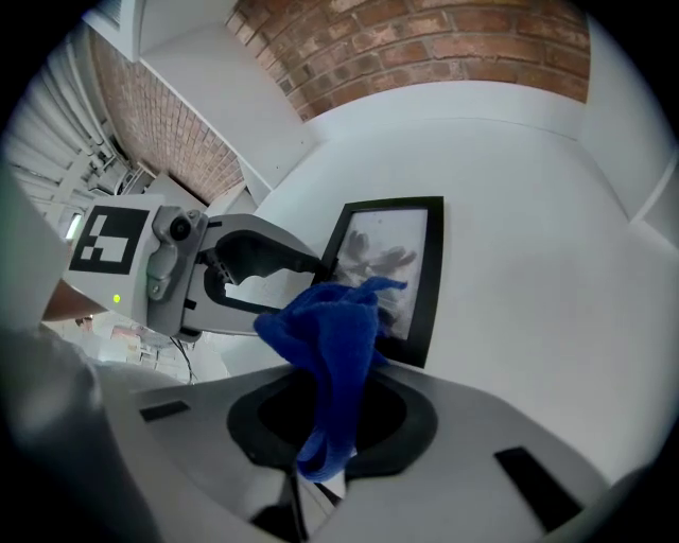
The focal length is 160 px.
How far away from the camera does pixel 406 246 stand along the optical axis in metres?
0.13

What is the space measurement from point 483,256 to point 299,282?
0.18 m

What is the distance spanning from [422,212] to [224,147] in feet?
3.70

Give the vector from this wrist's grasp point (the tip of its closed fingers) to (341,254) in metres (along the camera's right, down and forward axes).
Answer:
(0.009, -0.078, 0.056)

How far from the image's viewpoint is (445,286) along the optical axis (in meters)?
0.11

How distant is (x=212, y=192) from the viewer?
1250mm

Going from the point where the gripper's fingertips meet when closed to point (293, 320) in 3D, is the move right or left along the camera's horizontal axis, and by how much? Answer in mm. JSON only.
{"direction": "left", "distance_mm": 20}

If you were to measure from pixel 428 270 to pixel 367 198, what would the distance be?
0.431ft

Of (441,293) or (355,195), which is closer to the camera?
(441,293)

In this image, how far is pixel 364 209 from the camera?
175mm

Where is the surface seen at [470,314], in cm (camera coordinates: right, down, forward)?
(9.4, 2.6, 9.4)

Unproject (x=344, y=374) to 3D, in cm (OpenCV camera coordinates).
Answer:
(0.3, 4.7, 7.1)

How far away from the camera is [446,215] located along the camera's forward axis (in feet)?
0.44

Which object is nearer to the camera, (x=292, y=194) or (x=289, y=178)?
(x=292, y=194)

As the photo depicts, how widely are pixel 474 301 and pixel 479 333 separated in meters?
0.02

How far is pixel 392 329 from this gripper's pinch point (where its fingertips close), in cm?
4.8

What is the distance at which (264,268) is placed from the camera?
0.16 meters

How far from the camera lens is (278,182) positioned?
0.39 metres

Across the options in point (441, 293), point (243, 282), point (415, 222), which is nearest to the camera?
point (441, 293)

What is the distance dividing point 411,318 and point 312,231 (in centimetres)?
17.0

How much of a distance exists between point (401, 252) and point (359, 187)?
0.14 meters

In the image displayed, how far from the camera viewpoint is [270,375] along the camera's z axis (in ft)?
0.24

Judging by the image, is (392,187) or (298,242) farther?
(392,187)

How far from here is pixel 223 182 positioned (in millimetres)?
1016

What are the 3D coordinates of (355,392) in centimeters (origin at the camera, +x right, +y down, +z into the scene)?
(0.8, 5.7, 7.0)

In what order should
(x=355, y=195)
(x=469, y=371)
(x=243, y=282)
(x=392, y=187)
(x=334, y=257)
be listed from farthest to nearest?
(x=243, y=282), (x=355, y=195), (x=392, y=187), (x=334, y=257), (x=469, y=371)

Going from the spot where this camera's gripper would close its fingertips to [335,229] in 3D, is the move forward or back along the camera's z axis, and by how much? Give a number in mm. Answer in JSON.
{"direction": "forward", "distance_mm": 74}
